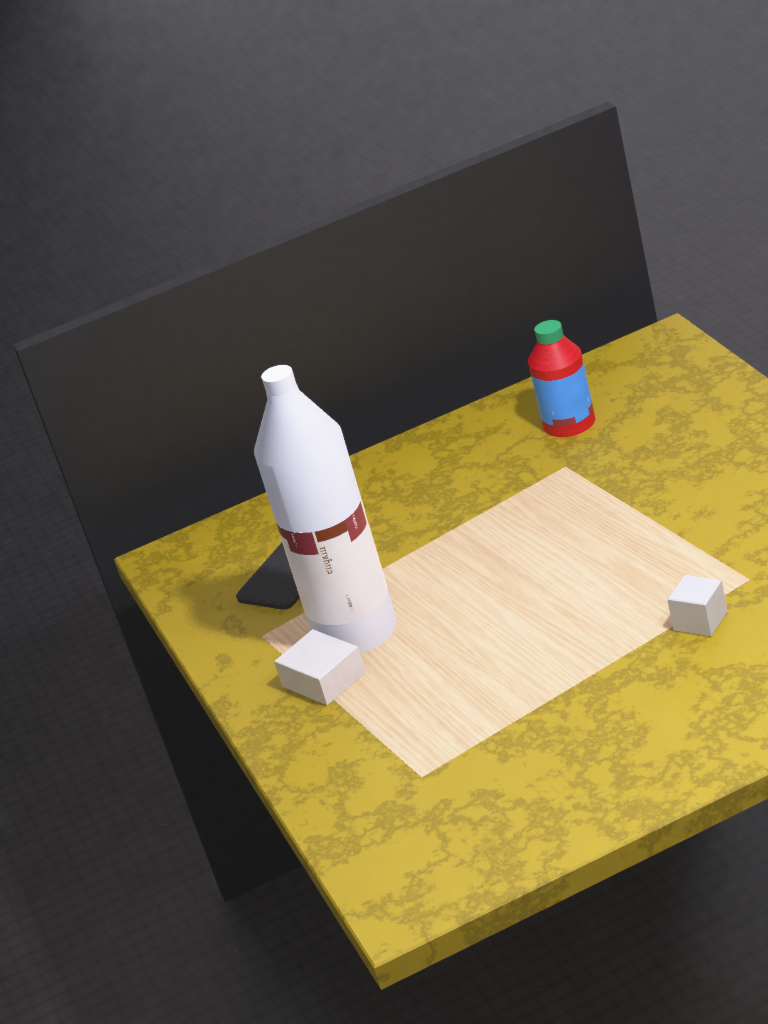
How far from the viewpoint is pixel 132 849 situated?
3.02 m

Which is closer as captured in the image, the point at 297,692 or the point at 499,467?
the point at 297,692

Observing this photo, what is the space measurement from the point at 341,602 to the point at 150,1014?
808 millimetres

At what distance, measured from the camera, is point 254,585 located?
2362 millimetres

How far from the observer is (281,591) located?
7.678 ft

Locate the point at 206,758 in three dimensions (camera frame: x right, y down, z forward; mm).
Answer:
(-223, 310, 2771)

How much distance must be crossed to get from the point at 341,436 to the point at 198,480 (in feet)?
1.62

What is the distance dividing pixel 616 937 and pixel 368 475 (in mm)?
651

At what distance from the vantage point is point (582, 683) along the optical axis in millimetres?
2106

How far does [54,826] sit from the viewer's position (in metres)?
3.10

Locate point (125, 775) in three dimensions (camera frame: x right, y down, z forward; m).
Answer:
(-0.370, 0.377, 3.156)

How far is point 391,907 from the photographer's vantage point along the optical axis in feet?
6.28

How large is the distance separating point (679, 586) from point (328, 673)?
1.155 feet

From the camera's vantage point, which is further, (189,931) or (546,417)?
(189,931)

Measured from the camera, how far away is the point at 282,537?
2.18 meters

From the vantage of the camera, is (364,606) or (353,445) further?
(353,445)

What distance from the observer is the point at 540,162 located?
8.478ft
